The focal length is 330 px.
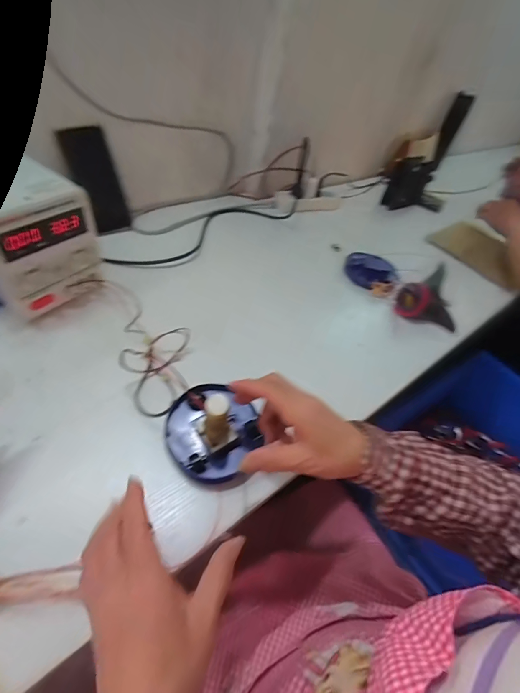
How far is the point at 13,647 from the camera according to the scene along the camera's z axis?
0.25 m

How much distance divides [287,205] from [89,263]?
48.6 centimetres

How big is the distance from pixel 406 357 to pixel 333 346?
0.13 metres

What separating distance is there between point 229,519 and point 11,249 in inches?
15.24

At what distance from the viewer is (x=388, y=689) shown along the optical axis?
0.19 metres

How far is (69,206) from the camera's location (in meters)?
0.41

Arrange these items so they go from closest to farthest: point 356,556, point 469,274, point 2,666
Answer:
point 2,666
point 356,556
point 469,274

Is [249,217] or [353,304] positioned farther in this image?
[249,217]

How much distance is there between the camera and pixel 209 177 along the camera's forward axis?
73.5 centimetres

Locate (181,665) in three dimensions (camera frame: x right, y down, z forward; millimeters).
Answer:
(-48, 195, 200)

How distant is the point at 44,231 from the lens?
399 mm

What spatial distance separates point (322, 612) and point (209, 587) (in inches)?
10.27

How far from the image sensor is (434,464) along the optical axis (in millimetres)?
306

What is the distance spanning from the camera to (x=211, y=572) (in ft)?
0.79

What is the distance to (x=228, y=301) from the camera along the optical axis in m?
0.61

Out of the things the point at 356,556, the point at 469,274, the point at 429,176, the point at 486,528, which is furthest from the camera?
the point at 429,176

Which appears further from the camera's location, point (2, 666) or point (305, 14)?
point (305, 14)

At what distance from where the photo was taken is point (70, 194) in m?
0.41

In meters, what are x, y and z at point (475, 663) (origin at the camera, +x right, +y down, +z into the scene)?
(0.137, 0.201, 0.207)

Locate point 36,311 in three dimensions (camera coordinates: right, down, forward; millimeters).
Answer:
(-309, -49, 451)

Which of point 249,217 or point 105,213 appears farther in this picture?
point 249,217

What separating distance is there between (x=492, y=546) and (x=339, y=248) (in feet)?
1.85

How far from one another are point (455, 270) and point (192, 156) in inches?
23.84
